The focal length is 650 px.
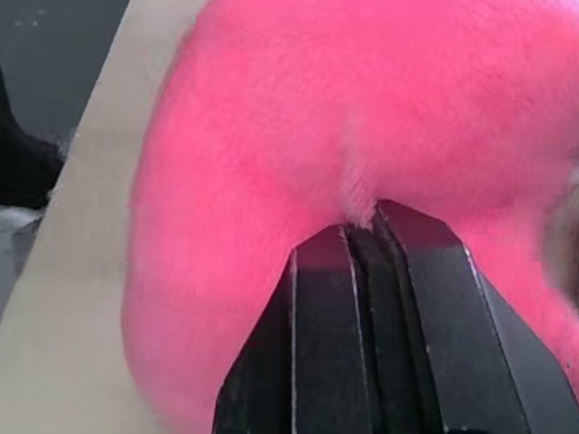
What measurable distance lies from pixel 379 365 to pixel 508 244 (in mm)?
45

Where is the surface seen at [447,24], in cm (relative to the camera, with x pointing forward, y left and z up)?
(9.5, -2.3, 2.9)

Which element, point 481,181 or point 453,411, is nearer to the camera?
point 453,411

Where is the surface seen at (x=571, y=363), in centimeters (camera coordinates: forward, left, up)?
(9.5, -4.1, -2.1)

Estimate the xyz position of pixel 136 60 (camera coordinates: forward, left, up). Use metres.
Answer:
(0.189, 0.045, 0.046)

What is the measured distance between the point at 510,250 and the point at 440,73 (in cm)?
2.9

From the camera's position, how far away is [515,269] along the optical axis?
0.323 ft

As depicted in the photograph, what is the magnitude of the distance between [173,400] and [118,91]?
0.11 m

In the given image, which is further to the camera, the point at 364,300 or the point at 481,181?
the point at 481,181

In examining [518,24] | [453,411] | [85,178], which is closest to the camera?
[453,411]

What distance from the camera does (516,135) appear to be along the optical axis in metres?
0.10

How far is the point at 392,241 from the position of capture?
0.271ft

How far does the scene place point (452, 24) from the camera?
9.5 centimetres

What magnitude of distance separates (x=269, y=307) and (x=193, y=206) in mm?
32

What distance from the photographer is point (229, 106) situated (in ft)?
0.32

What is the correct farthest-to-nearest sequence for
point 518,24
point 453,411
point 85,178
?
point 85,178, point 518,24, point 453,411

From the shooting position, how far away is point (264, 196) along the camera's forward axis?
9.8 centimetres

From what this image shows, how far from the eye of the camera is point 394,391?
0.06m

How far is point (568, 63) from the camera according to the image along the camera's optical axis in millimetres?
94

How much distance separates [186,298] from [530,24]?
6.5 cm

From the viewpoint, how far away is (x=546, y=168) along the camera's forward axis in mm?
100

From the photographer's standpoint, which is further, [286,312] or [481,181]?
[481,181]

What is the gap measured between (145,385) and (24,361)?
0.05 m
